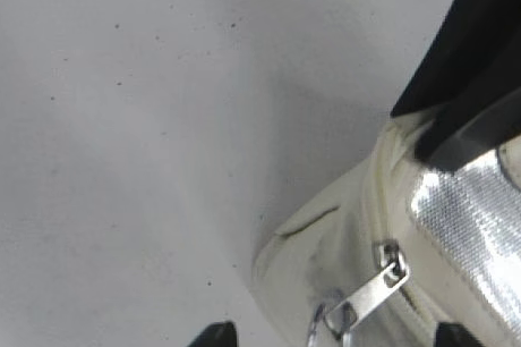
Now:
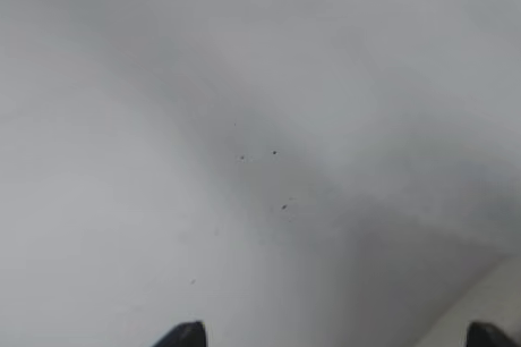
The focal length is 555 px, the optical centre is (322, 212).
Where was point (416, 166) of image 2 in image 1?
[366, 17]
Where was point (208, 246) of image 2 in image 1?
[150, 38]
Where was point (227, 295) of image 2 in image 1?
[165, 91]
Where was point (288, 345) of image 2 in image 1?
[227, 154]
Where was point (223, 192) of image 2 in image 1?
out of view
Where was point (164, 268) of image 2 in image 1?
[97, 47]
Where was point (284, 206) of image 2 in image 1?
[235, 20]
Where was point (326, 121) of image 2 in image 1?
out of view
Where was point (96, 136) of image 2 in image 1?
out of view
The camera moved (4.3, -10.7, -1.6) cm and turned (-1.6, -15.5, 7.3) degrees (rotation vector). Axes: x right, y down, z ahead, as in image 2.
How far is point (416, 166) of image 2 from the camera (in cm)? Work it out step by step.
Match in image 1: (366, 17)
Lens distortion: small
With the camera's turn undone = (366, 17) rotated by (1.6, 15.5, -7.3) degrees = (497, -26)
Shift in y = -26 − 166 = -192 px
Pixels from centre = -26 − 212 = -238 px
Depth = (focal length × move down − pixels from centre × move ahead) ÷ shift = (555 × (-10.7) − (-238) × (-1.6)) ÷ (-192) = (-5938.5 − 380.8) ÷ (-192) = -6319.3 ÷ (-192) = 32.9 cm
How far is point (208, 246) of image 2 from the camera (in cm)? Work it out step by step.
Match in image 1: (150, 38)
Lens distortion: small
With the camera's turn undone = (150, 38) rotated by (1.6, 15.5, -7.3) degrees = (284, 43)
Shift in y = 43 − 246 = -203 px
Pixels from centre = 43 − 212 = -169 px
Depth = (focal length × move down − pixels from centre × move ahead) ÷ shift = (555 × (-10.7) − (-169) × (-1.6)) ÷ (-203) = (-5938.5 − 270.4) ÷ (-203) = -6208.9 ÷ (-203) = 30.6 cm
